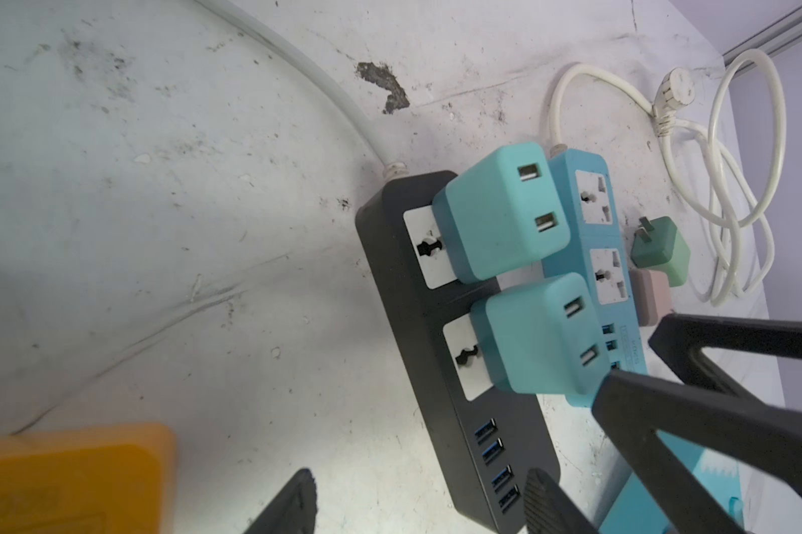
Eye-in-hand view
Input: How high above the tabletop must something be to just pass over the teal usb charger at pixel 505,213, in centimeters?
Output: 7.7
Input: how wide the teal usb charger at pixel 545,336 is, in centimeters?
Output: 4.9
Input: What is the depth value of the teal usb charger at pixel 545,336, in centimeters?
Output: 12.7
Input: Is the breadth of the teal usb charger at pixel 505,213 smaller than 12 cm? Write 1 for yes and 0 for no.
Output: 1
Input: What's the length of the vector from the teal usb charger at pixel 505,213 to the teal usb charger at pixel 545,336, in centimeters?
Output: 4.5
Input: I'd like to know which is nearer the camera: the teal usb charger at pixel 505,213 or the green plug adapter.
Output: teal usb charger
